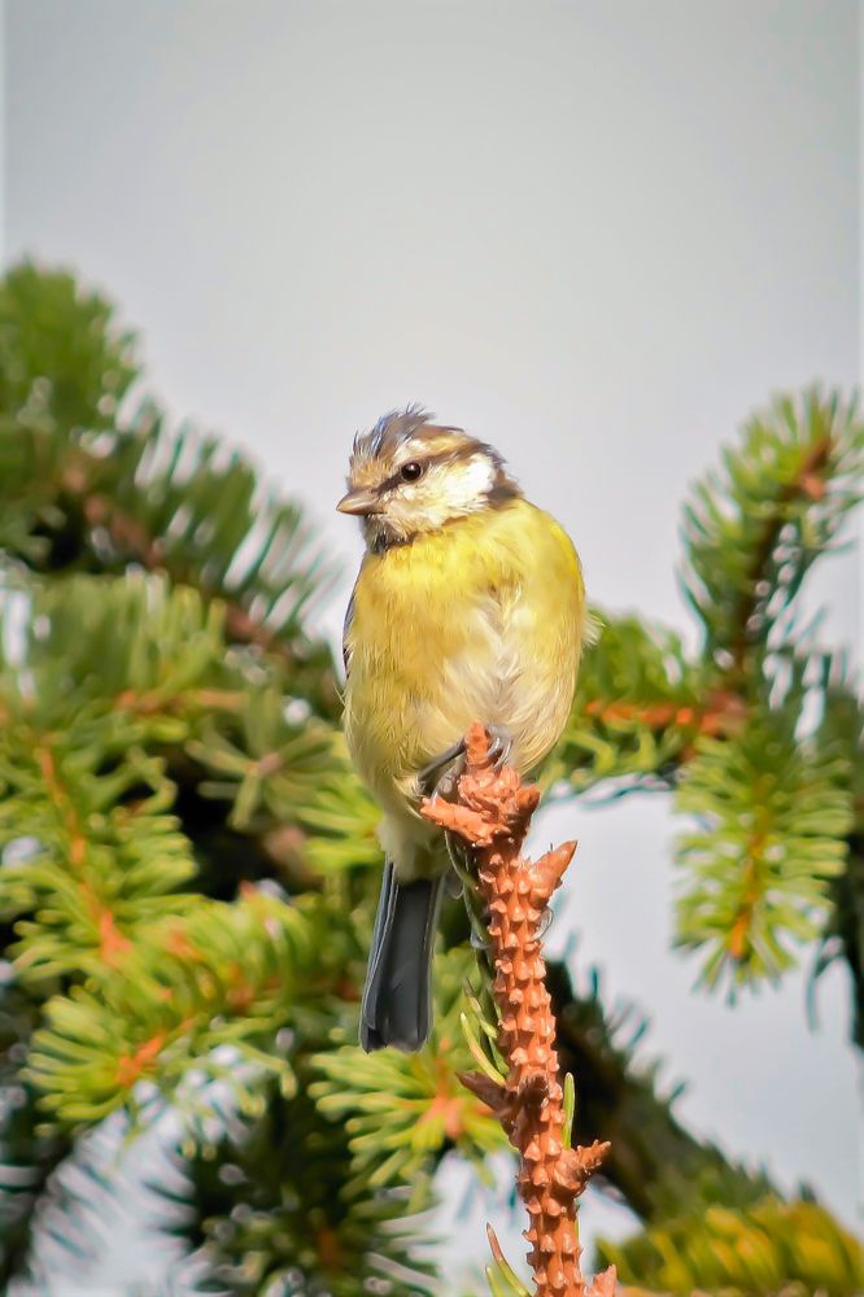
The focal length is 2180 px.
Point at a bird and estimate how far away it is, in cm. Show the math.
Location: (445, 664)
Edge pixels: (404, 1048), (466, 436)
Size in the image = sqrt((466 - 404)^2 + (1048 - 436)^2) = 615 px
True size: about 10.7 cm
Depth = focal length * true size / size in the image = 2180 * 10.7 / 615 = 37.9 cm
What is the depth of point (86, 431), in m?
0.41
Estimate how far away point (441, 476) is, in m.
0.41
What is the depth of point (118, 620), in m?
0.36
